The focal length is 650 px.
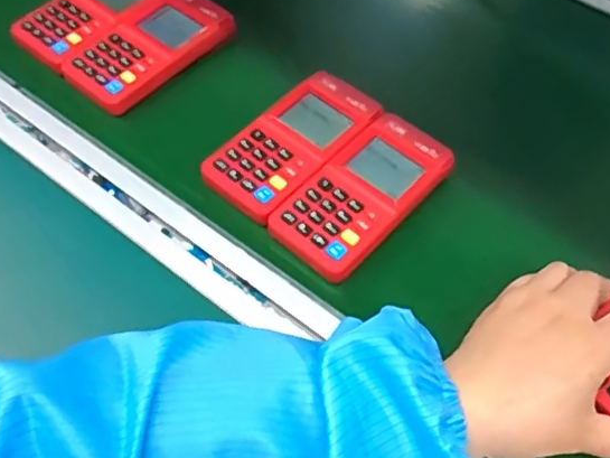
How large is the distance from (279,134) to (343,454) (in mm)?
269

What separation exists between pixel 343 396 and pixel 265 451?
4.5cm

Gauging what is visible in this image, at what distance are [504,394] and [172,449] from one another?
0.170m

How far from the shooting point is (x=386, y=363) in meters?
0.319

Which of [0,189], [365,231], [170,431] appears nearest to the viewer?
[170,431]

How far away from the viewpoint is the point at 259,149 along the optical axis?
1.630 ft

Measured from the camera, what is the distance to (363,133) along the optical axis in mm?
494

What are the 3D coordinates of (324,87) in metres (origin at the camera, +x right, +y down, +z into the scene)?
(0.017, -0.114, 0.525)

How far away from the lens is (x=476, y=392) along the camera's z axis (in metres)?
0.341

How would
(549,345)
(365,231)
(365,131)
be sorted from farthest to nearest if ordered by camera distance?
(365,131), (365,231), (549,345)

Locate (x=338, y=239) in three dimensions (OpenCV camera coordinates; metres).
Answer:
(0.024, 0.007, 0.447)

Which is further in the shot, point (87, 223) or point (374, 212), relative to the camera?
point (87, 223)

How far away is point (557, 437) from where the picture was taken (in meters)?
0.338

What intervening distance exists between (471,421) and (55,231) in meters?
0.729

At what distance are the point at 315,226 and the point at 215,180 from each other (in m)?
0.089

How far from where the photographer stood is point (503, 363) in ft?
1.134

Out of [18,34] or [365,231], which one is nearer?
[365,231]

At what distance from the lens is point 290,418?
12.60 inches

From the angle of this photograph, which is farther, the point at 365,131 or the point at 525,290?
the point at 365,131

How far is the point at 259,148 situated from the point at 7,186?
0.518 metres

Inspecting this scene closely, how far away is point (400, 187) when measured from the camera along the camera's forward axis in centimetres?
47.1

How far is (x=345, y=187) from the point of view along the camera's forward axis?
0.470 m

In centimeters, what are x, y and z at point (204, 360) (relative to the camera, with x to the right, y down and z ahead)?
(-5.1, 6.8, 34.2)
